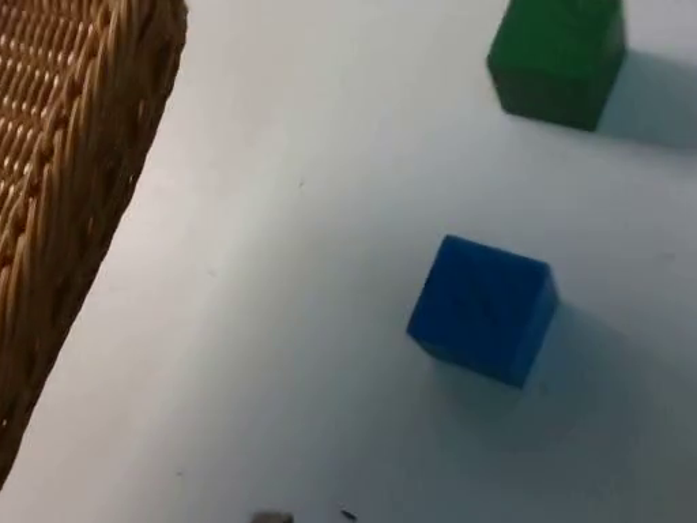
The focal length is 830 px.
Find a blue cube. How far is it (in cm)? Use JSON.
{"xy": [485, 309], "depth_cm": 36.1}
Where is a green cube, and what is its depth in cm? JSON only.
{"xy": [554, 61], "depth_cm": 38.5}
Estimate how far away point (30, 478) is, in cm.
48.0
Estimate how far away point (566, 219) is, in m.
0.412
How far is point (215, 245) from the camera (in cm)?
47.8
